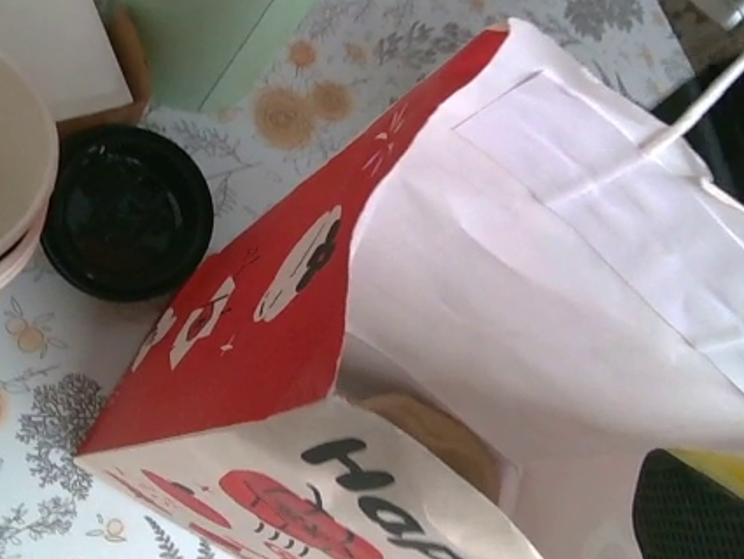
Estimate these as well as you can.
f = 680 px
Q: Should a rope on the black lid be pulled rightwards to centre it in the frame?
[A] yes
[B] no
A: A
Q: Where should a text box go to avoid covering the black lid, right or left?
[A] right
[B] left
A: A
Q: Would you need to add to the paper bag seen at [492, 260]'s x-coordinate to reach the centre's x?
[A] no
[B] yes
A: A
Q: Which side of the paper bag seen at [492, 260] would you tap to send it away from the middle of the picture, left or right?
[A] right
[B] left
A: B
